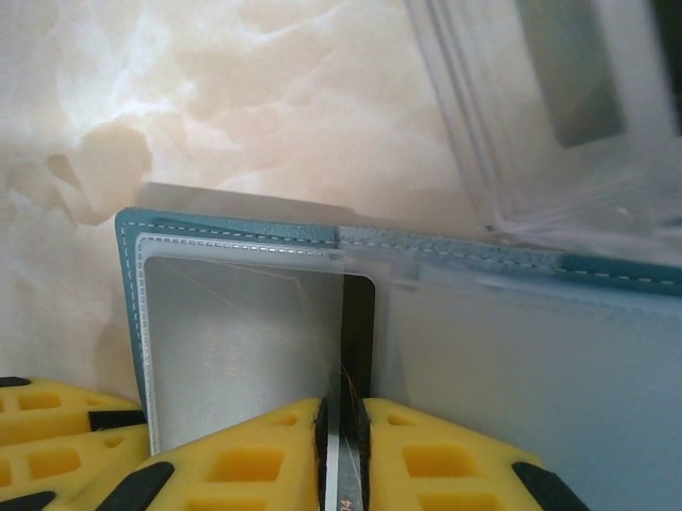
Query: What's farther from the viewpoint: pixel (113, 78) or pixel (424, 238)? Answer in a sentence.
Result: My answer is pixel (113, 78).
Query: Checking: how far is the thin grey card @ (358, 330) from my camera right now? Tell me briefly.
Result: 9.2 centimeters.
Query: What's the depth of pixel (208, 384) in this frame? Tell me briefly.
Result: About 10.5 centimeters.
Query: How far is pixel (293, 325) from me, looking through this camera? Tell me briefly.
Result: Close to 9.6 centimeters.
Query: distance between the thin grey card @ (358, 330) and pixel (113, 78)? Tell me briefly.
Result: About 8.8 centimeters apart.
Query: More than 10 centimeters between the camera and pixel (624, 198)? Yes or no?
Result: No
Query: How far is pixel (424, 238) from pixel (233, 247)? Tell me briefly.
Result: roughly 4.3 centimeters
